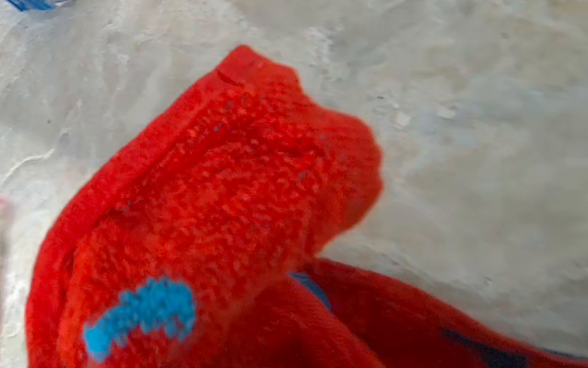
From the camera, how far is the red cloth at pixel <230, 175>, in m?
0.088 metres
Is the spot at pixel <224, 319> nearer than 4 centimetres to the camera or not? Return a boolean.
false
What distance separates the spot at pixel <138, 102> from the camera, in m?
0.264 metres
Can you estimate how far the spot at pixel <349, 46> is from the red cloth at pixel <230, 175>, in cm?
16.8 centimetres
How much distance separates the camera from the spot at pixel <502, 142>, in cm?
22.3 centimetres
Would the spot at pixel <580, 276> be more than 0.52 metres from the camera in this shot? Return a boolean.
false
